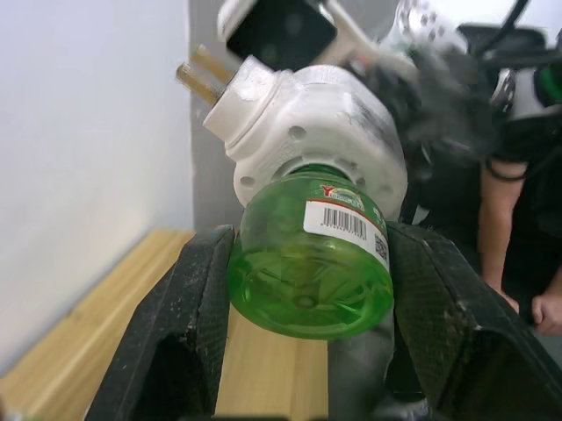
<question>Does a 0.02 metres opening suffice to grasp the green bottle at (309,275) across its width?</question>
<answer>no</answer>
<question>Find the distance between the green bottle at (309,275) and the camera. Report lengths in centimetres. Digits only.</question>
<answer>8.1</answer>
